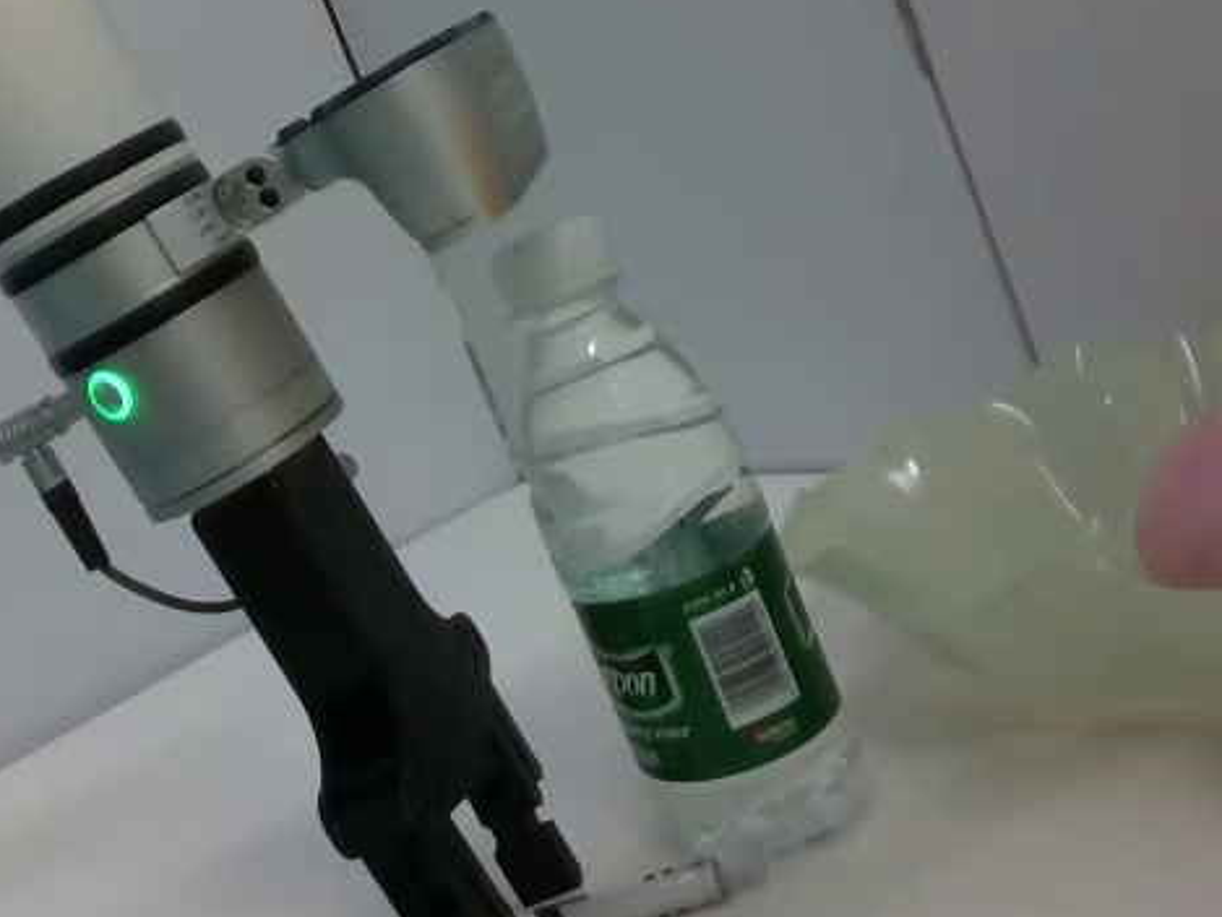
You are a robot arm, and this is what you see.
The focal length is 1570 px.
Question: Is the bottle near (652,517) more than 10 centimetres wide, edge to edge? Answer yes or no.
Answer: no

